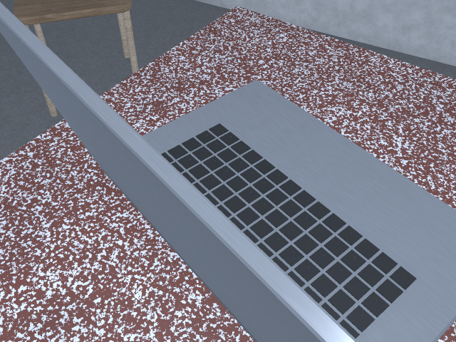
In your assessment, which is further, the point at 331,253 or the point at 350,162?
the point at 350,162

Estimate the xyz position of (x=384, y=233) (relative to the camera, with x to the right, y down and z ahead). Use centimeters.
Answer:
(14.4, 5.7, 41.4)

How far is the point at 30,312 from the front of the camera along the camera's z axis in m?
0.370

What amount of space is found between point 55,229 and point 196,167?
14.9 centimetres

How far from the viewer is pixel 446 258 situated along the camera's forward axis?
396mm

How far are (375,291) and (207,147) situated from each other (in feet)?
0.740

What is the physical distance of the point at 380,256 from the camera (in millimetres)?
395

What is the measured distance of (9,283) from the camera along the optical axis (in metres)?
0.388

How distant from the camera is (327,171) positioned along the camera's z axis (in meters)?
0.469

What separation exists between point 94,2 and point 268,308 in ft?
5.887

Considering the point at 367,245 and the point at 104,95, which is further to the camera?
the point at 104,95

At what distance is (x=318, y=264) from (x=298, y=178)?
0.338 feet

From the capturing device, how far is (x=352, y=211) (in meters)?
0.432

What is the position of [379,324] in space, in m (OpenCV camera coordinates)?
(0.119, 0.120, 0.353)

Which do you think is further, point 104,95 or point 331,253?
point 104,95

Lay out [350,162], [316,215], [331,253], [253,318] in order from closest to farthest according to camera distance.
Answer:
[253,318], [331,253], [316,215], [350,162]

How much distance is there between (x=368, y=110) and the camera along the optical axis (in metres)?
0.561

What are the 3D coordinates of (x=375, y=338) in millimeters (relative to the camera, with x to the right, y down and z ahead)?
(113, 128, 345)

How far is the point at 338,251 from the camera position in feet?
1.307

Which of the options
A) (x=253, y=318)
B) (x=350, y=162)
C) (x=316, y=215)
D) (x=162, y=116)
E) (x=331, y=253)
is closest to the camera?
(x=253, y=318)

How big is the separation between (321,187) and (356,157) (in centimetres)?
6.1

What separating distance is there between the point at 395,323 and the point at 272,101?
29.4cm

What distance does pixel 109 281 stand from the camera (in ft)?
1.280
